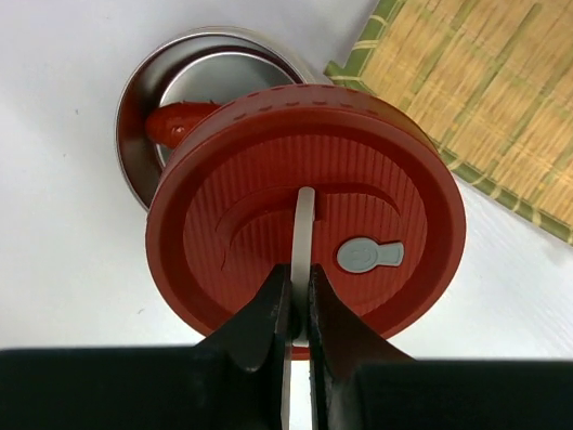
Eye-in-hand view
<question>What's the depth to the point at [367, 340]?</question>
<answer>8.2 cm</answer>
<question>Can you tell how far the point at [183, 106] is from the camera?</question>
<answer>24.0 cm</answer>
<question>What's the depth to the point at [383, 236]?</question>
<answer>15.0 cm</answer>
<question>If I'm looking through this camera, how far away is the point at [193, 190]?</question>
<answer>14.2 cm</answer>
